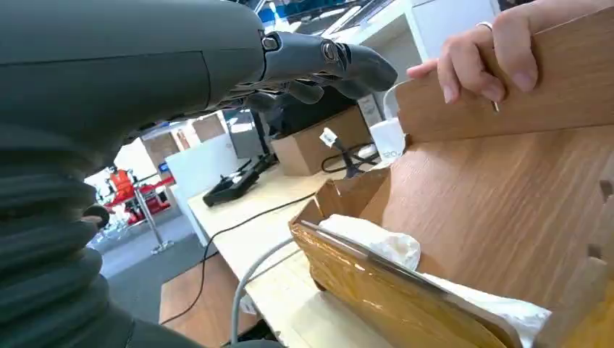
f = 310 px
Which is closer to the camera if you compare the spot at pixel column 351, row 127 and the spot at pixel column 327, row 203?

The spot at pixel column 327, row 203 is closer.

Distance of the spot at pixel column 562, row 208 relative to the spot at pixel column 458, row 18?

Around 48.7 centimeters.

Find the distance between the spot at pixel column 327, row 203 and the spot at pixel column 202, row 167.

About 155.1 centimeters.

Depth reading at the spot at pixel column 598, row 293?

10.4 centimeters or so.

